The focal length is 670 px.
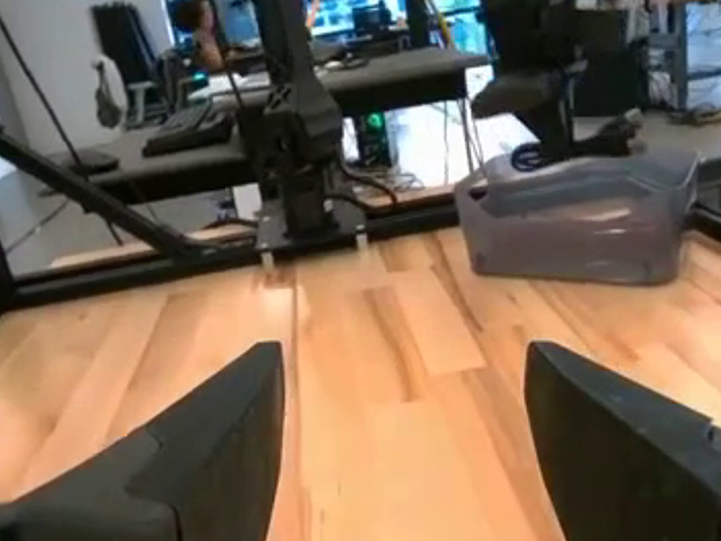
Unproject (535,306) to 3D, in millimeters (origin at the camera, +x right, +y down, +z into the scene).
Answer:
(141, 29, 540)

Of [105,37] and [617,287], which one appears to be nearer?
[617,287]

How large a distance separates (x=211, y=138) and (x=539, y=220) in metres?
0.749

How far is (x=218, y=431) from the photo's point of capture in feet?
0.234

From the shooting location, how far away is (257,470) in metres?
0.084

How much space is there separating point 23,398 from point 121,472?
1.784ft

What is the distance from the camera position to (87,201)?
0.729 metres

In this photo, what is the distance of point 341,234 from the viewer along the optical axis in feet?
2.416

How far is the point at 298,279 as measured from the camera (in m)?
0.686

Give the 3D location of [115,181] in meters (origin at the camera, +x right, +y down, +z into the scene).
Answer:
(-0.396, -0.144, 1.063)

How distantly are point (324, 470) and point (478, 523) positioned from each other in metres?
0.099

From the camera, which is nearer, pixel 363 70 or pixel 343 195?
pixel 343 195

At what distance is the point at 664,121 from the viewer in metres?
4.703

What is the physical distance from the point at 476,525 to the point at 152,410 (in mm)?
262

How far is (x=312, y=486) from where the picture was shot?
0.381 meters

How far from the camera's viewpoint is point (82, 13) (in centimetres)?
481.4

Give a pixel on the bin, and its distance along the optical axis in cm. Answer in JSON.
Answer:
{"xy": [582, 218], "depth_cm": 54.2}

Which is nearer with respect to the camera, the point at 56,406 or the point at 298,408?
the point at 298,408
